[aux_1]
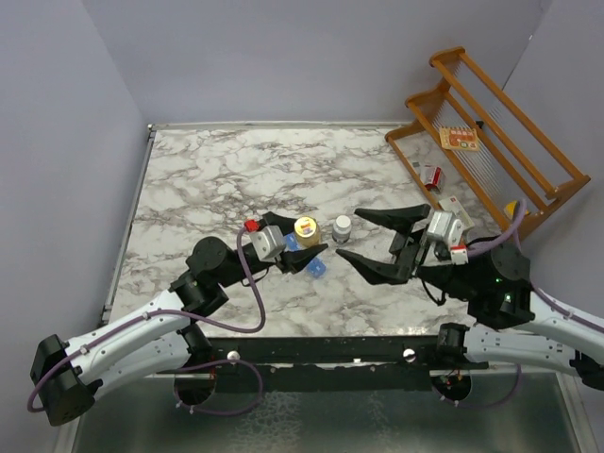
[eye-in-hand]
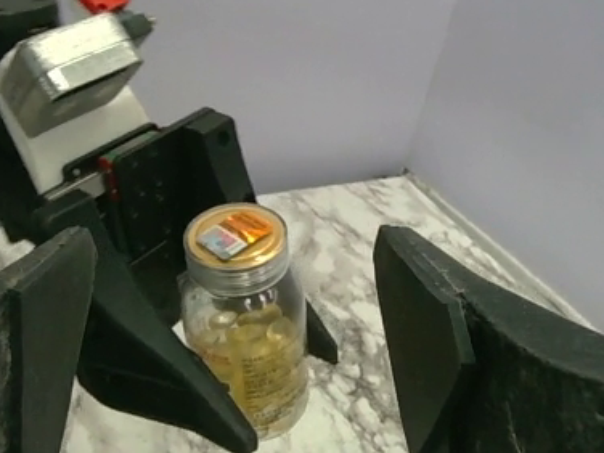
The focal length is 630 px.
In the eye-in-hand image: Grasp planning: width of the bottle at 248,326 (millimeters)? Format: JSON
{"answer_mm": 47}
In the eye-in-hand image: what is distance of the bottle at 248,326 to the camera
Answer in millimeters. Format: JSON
{"answer_mm": 232}
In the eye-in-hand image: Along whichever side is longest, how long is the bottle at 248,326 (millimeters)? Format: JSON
{"answer_mm": 99}
